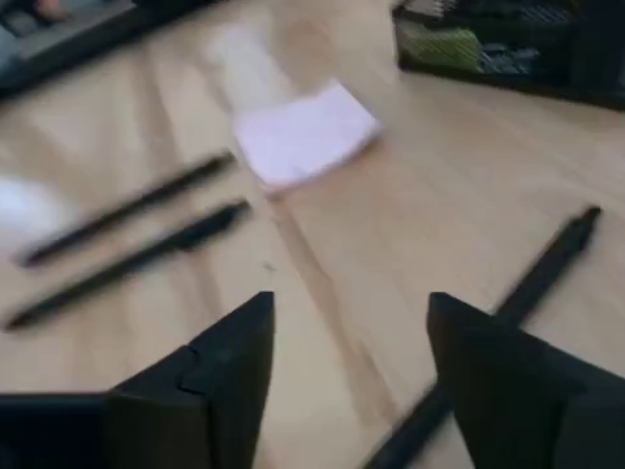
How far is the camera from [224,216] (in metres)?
0.23

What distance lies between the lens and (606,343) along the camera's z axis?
14.0cm

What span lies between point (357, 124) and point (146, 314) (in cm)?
15.6

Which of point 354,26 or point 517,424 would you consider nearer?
point 517,424

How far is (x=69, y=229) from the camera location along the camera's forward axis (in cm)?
26.7

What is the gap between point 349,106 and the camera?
263 mm

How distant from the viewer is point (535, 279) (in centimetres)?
15.5

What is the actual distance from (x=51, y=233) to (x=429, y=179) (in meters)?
0.24

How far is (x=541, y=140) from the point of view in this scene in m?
0.20

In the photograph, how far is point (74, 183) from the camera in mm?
302

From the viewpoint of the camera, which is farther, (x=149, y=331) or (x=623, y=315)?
(x=149, y=331)

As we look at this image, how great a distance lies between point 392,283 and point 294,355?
0.05 meters

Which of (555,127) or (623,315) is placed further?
(555,127)

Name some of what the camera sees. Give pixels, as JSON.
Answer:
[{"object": "slim black pen", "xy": [504, 313]}]

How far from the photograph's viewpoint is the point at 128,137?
12.66 inches

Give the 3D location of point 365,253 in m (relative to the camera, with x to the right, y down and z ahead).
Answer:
(0.024, 0.009, 0.191)

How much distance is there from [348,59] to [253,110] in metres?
0.08

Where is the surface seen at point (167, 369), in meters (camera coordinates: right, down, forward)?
(-0.022, 0.021, 0.064)
